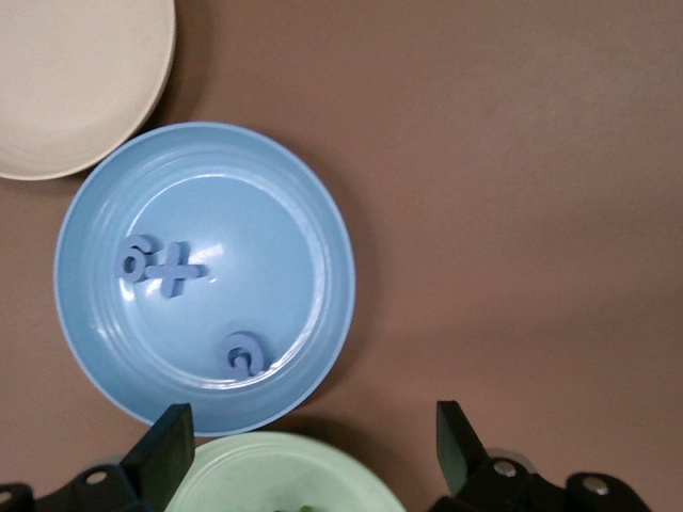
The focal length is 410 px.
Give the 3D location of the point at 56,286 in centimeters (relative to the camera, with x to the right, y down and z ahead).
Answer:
(-18.8, 1.9, 26.7)

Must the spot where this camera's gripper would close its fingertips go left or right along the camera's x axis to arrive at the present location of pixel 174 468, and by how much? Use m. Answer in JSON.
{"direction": "left", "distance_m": 0.043}

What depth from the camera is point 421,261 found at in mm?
268

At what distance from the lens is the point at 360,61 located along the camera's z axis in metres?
0.269

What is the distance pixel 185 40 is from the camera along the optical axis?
0.282m

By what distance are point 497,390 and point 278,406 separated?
141 millimetres

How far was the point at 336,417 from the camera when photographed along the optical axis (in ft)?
0.911

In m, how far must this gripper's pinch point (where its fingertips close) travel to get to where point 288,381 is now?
0.107

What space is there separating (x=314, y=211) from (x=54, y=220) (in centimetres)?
19.5

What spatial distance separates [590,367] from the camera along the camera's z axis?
0.258 m

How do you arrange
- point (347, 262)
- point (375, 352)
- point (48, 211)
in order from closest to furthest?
point (347, 262), point (375, 352), point (48, 211)

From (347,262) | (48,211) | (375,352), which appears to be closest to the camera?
(347,262)

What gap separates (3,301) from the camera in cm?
30.5

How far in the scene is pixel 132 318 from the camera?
11.22 inches

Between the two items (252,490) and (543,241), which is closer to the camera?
(543,241)

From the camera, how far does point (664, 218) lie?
0.250 metres

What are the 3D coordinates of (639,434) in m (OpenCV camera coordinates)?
(0.185, 0.111, 0.256)

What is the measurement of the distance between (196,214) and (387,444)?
20.0cm

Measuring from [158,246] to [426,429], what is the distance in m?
0.218

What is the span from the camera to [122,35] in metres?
0.281

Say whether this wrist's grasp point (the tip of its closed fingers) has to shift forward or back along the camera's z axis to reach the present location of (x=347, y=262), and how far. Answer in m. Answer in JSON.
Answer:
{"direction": "forward", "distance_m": 0.084}

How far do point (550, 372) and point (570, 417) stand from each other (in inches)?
1.23

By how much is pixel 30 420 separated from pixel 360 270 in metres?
0.272

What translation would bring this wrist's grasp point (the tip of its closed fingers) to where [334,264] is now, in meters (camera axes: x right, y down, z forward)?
(0.005, -0.056, 0.095)

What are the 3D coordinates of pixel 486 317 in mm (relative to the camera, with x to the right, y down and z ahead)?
(91, 38, 264)

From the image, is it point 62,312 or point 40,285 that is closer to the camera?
point 62,312

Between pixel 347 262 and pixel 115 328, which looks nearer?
pixel 347 262
